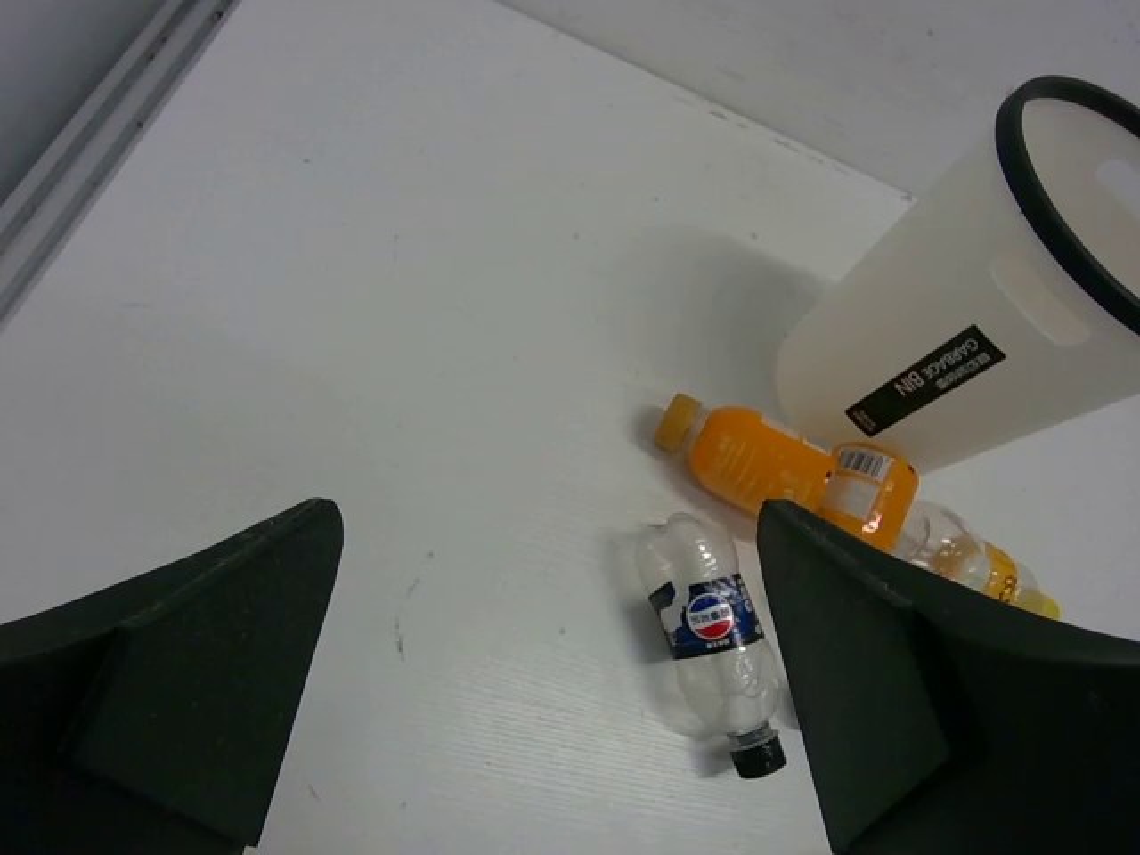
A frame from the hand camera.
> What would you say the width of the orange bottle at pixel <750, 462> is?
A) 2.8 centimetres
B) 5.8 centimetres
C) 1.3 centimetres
B
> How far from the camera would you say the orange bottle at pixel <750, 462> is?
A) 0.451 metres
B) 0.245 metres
A
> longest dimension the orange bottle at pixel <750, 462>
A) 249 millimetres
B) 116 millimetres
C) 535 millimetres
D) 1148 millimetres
B
